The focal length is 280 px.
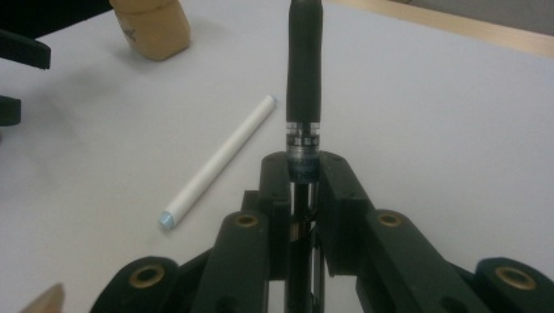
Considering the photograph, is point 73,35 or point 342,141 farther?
point 73,35

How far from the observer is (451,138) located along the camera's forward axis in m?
0.221

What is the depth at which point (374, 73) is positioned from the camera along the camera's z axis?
0.927 feet

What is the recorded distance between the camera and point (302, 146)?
0.084 metres

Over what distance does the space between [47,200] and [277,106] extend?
200mm

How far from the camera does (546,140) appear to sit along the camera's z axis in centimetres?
21.1

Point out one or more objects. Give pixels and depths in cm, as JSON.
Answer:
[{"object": "white pen", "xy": [217, 159], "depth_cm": 21.8}, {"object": "white table", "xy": [446, 131], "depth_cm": 22.6}, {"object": "black pen", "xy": [303, 72], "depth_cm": 8.0}, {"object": "tan pouch", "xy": [153, 21], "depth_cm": 30.3}]

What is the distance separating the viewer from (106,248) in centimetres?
18.6

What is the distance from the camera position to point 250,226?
0.066 meters

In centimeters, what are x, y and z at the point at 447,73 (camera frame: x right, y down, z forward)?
(16.5, -8.1, 27.1)

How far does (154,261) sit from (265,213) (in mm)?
27

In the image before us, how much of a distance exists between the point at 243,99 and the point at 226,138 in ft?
0.171

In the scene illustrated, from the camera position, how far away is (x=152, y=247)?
7.23 inches

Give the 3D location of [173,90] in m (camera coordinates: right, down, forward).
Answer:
(-0.106, -0.069, 0.293)

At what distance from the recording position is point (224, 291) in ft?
0.153

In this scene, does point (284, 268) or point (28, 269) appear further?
point (28, 269)

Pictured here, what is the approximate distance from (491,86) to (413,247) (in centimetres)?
26.7
